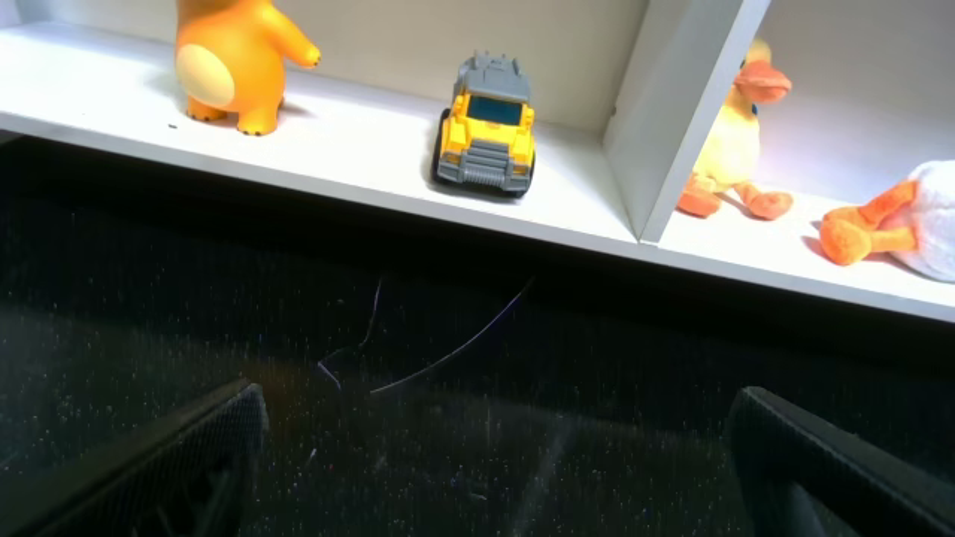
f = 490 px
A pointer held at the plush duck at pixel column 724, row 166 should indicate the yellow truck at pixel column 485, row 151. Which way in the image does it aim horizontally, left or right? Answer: Left
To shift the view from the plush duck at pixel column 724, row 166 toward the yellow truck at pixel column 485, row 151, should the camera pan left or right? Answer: Left
